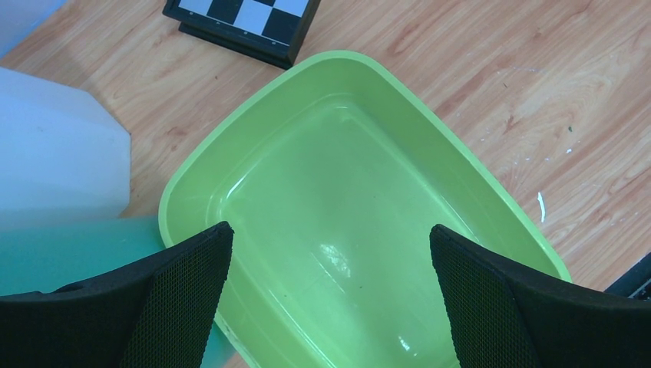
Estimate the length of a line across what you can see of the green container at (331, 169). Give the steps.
Physical size ≈ 28.3 cm
Opposite edges: (224, 330), (465, 146)
Size in the image = √((465 − 224)² + (330 − 146)²) = 303 px
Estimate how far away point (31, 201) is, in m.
0.30
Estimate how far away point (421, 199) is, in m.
0.38
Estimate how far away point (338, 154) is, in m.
0.39
